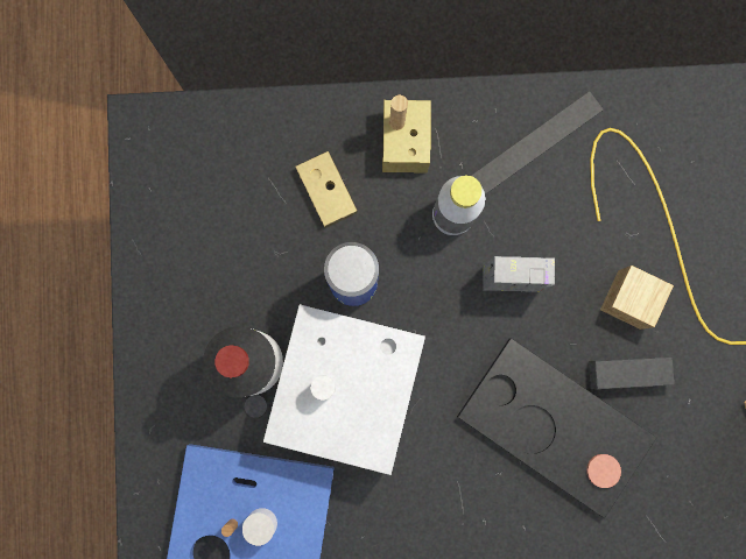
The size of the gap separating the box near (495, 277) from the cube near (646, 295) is 7.1cm.
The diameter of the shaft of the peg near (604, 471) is 3.5cm.
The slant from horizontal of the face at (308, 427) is 0°.
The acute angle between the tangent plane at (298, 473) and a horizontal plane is 0°.
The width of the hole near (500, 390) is 3.4cm.
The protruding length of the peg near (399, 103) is 6.9cm.
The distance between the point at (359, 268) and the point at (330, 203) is 15.0cm.
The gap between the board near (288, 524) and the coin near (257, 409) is 3.9cm.
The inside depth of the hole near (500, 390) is 1.1cm.
